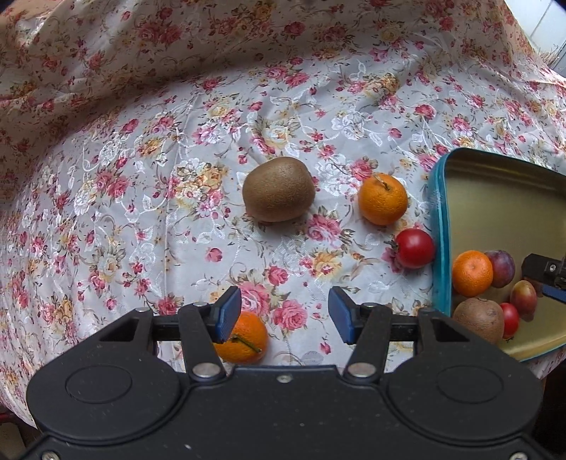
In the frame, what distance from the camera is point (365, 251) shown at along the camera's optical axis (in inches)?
8.56

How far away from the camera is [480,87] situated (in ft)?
0.90

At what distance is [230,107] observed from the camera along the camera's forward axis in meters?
0.27

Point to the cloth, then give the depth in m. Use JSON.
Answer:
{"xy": [177, 124], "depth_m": 0.267}

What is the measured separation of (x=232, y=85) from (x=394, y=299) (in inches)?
11.44

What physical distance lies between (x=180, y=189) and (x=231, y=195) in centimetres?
5.4

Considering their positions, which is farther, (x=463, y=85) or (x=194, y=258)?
(x=463, y=85)

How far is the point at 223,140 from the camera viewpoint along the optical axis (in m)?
0.26

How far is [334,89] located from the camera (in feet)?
0.88

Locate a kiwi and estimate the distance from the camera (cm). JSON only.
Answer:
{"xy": [479, 318], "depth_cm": 15.8}

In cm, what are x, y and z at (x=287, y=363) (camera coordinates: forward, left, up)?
(19.7, -0.2, -10.9)

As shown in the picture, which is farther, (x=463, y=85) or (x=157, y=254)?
(x=463, y=85)

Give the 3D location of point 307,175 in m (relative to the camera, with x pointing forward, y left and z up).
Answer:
(0.201, -0.017, 0.042)

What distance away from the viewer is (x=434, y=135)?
0.813ft

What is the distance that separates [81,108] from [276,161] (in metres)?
0.34

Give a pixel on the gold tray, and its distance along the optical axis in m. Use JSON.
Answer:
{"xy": [502, 212], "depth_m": 0.218}

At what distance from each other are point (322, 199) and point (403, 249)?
0.271 ft

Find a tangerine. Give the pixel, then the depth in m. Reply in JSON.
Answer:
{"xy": [472, 273], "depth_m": 0.178}

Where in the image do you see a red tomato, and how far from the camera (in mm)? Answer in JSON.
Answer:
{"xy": [414, 248], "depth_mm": 192}

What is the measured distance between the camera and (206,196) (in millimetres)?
240

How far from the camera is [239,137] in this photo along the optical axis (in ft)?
0.83

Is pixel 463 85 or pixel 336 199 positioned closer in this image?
pixel 336 199
